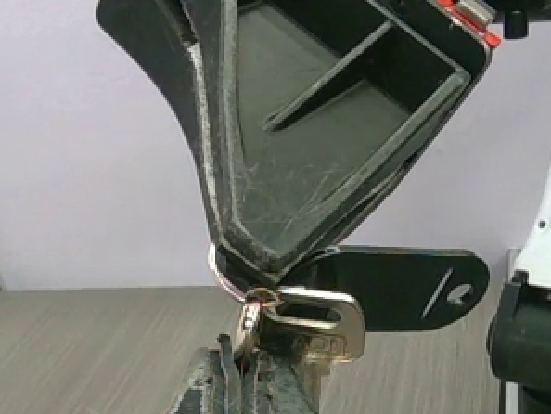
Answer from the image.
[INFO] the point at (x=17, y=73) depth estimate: 88 centimeters.
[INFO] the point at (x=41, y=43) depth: 85 centimeters.
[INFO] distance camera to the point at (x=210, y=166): 15 centimeters.
